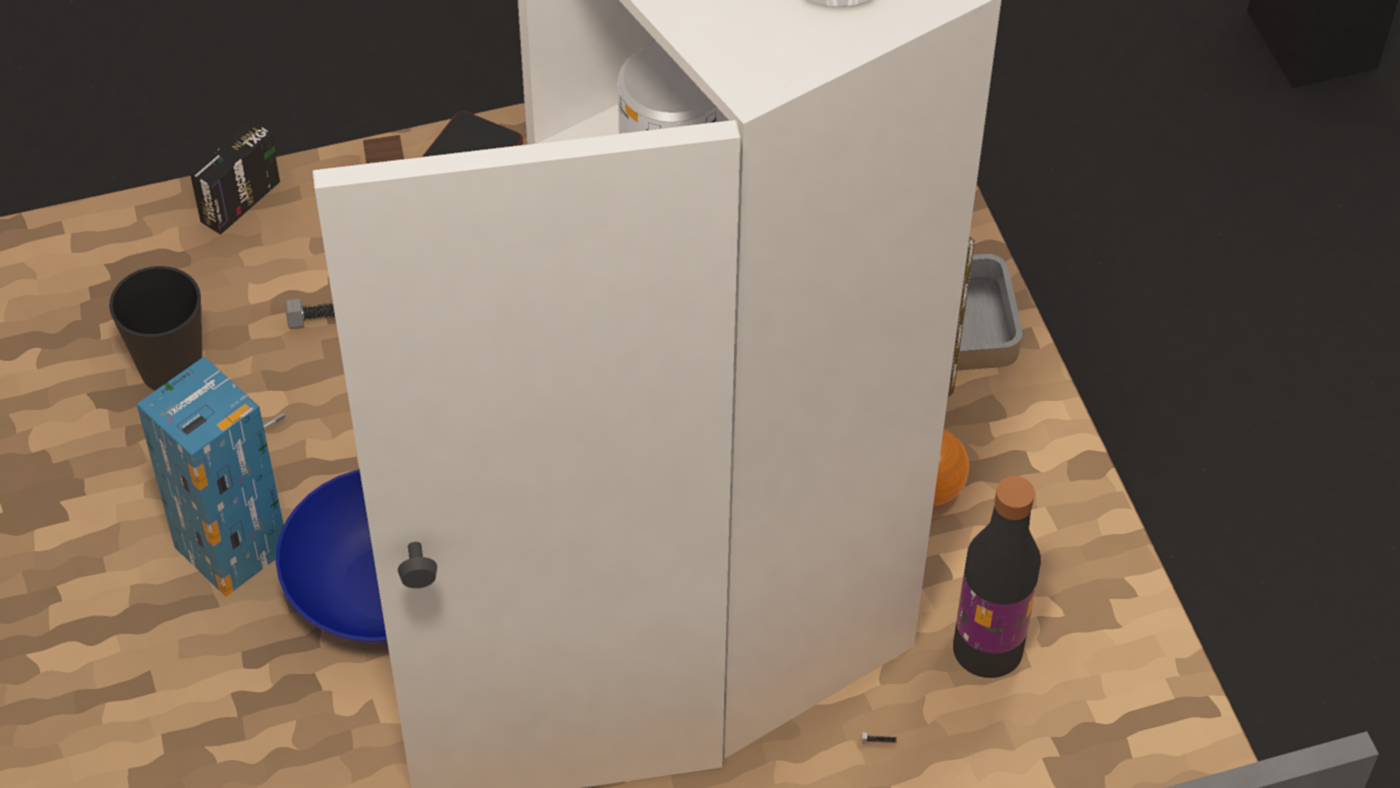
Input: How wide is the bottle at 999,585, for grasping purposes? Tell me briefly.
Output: About 0.06 m, judging by the image.
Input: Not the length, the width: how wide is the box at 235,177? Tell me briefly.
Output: Approximately 0.09 m.
